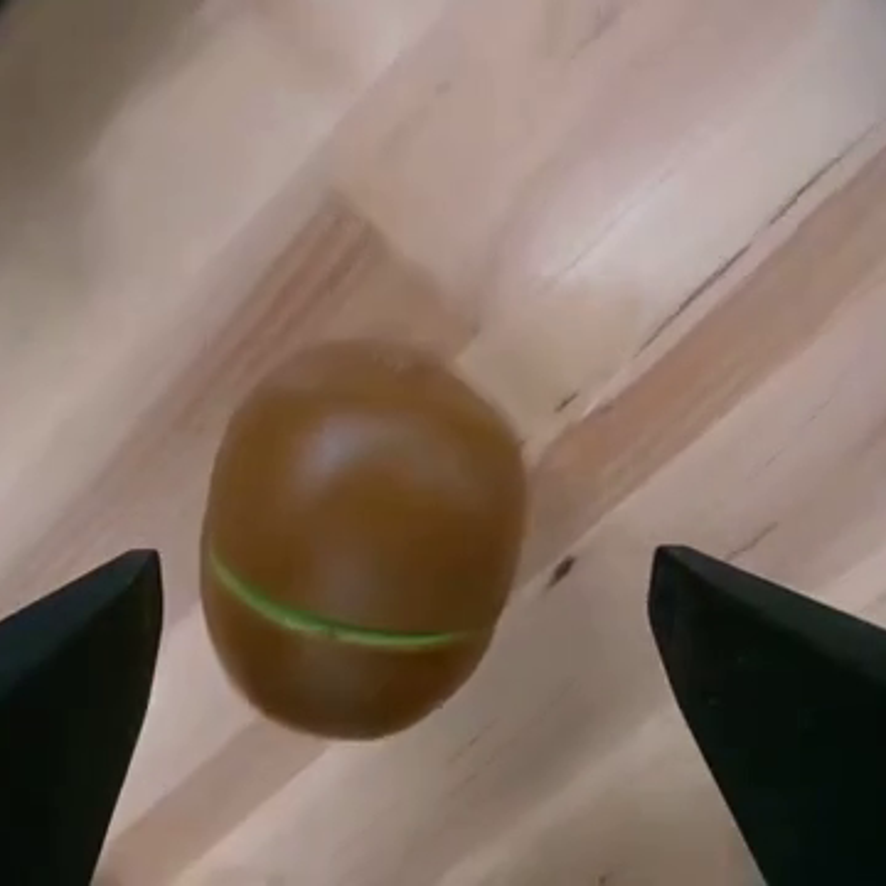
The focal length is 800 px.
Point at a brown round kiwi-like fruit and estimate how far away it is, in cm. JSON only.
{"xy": [365, 513], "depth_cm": 11.2}
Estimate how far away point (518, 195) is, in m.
0.141
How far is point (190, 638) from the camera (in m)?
0.169
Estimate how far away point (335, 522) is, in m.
0.112
